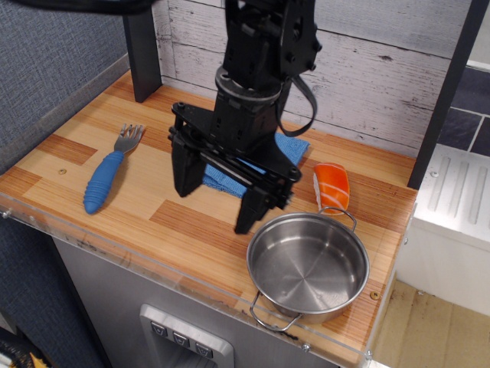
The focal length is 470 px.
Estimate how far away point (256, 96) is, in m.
0.265
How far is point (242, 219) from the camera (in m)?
0.321
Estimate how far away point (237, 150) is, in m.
0.296
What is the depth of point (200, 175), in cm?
36.0
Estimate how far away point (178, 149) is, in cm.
32.3
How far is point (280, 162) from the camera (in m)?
0.300
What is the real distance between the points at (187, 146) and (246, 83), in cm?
7.4
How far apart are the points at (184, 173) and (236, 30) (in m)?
0.116
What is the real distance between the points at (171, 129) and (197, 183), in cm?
5.1
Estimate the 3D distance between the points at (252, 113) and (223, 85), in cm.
2.4
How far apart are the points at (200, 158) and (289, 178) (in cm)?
7.3
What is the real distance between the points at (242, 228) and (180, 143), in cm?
7.3
